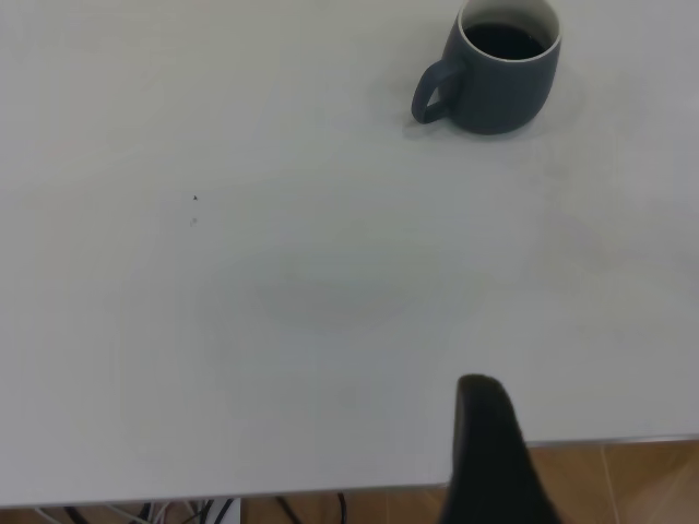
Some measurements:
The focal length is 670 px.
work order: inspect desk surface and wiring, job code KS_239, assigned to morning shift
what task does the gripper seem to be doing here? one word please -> reaching
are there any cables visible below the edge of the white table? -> yes, there are some
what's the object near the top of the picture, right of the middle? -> it's a dark mug with a pale inside and some dark liquid in it.
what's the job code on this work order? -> KS_239
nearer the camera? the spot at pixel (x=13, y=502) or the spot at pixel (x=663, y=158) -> the spot at pixel (x=13, y=502)
